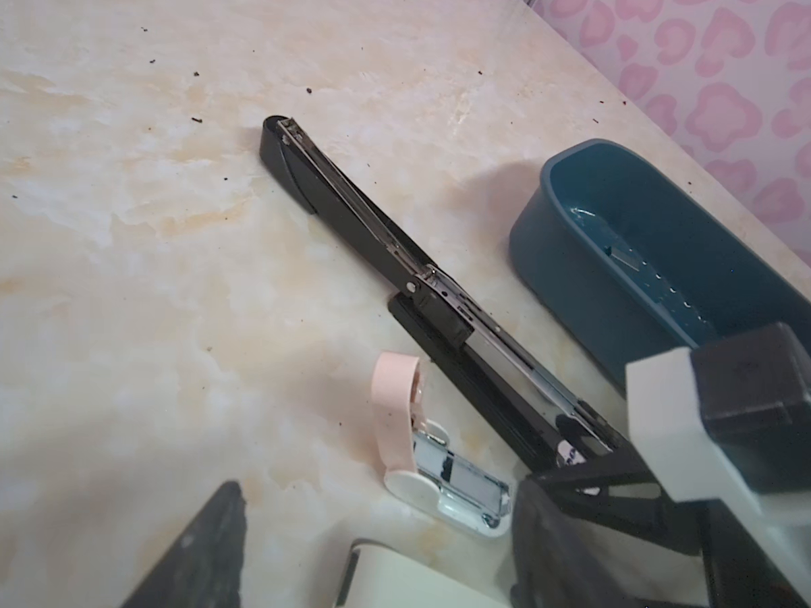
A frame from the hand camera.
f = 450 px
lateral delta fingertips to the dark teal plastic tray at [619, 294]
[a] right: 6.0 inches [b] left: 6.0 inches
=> [a]
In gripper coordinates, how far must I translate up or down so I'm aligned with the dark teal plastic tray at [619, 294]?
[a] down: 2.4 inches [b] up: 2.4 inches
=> [a]
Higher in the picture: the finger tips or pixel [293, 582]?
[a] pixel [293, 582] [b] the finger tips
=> [b]
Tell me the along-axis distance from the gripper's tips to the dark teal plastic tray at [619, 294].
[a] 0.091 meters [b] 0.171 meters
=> [b]
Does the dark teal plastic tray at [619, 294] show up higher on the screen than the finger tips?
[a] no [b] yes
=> [b]
